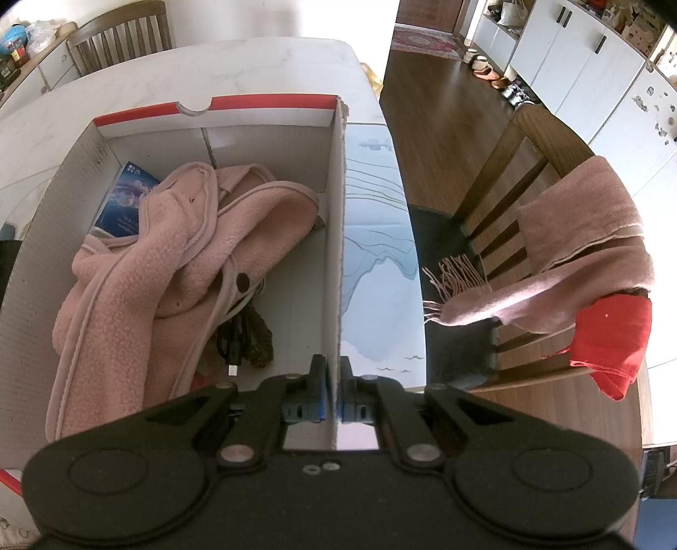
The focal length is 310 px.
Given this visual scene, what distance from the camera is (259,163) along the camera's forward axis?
23.1cm

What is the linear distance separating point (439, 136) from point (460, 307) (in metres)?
1.24

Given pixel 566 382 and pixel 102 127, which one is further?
pixel 566 382

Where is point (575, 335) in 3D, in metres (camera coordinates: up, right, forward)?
(-0.056, 0.294, 0.296)

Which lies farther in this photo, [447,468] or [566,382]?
[566,382]

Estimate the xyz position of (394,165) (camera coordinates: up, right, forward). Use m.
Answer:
(0.125, 0.062, 0.298)

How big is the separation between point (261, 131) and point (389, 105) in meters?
1.59

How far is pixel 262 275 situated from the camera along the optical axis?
192 millimetres

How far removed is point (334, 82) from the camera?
354 millimetres

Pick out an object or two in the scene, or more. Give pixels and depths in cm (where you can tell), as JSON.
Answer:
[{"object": "red cloth", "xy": [614, 339]}, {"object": "blue packet", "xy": [125, 199], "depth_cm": 20.9}, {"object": "pink scarf", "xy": [584, 258], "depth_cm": 31.9}, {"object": "black cable", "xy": [237, 339]}, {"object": "pink fleece garment", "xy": [178, 254], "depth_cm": 15.9}, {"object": "wooden chair", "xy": [521, 178]}]

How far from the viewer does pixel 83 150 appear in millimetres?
167

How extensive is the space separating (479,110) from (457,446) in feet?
6.84

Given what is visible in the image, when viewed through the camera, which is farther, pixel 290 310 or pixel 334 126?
pixel 290 310

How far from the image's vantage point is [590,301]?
0.999 feet

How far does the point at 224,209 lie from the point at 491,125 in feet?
6.28

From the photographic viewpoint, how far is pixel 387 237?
0.866ft

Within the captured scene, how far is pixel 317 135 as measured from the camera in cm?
20.6

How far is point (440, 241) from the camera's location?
629 mm
